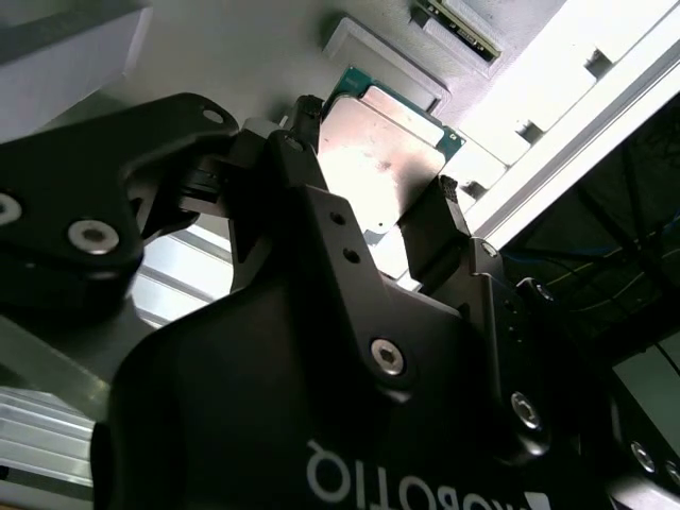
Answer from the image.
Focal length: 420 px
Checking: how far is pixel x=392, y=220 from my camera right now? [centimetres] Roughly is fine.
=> 16
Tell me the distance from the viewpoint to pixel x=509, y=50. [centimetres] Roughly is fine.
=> 19
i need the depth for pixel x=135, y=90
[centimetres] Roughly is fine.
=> 19
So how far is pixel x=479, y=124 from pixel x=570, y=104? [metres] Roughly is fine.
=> 0.05
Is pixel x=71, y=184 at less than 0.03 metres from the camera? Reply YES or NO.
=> NO
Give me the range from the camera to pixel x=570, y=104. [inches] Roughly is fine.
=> 8
